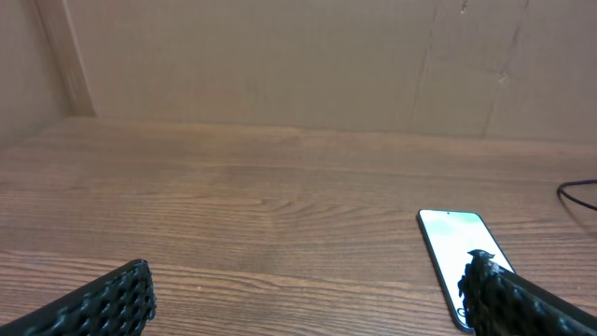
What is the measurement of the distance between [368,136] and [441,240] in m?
0.296

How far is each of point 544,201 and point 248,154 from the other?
1.465 ft

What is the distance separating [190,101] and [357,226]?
1.450ft

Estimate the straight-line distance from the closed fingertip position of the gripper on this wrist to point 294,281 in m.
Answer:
0.215

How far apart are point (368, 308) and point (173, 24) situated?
566mm

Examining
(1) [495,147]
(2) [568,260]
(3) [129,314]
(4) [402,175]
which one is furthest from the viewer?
(1) [495,147]

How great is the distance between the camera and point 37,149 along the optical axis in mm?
528

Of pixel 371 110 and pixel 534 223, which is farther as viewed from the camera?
pixel 371 110

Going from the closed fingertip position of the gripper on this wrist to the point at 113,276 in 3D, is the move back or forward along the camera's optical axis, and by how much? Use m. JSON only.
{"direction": "back", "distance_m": 0.021}

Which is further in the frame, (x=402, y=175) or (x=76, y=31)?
(x=76, y=31)

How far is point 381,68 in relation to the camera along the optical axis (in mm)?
561

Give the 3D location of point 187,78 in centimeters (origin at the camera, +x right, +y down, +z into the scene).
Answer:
(-22.3, -17.8, 60.2)

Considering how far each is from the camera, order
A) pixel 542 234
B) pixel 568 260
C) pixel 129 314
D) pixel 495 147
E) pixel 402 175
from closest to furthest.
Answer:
1. pixel 129 314
2. pixel 568 260
3. pixel 542 234
4. pixel 402 175
5. pixel 495 147

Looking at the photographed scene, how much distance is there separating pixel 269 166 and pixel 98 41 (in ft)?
1.411

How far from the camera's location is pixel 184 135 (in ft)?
1.924

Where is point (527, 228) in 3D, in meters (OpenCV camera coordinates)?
(0.281, 0.074, 0.370)

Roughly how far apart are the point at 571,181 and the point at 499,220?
0.190 metres

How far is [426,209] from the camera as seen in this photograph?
383 millimetres

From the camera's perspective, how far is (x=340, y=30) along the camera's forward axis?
537 millimetres

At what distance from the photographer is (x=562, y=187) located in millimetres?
446

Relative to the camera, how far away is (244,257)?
0.323 meters

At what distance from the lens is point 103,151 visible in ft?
1.720

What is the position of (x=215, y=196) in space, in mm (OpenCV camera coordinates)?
(-114, 38, 417)

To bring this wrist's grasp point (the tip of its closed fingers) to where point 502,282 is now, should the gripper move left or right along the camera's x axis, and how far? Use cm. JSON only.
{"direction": "right", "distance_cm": 5.5}

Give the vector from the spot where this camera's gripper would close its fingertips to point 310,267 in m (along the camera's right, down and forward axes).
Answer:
(0.012, 0.068, 0.217)

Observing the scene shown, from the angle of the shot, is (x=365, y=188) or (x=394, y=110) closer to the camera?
(x=365, y=188)

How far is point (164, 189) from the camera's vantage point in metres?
0.428
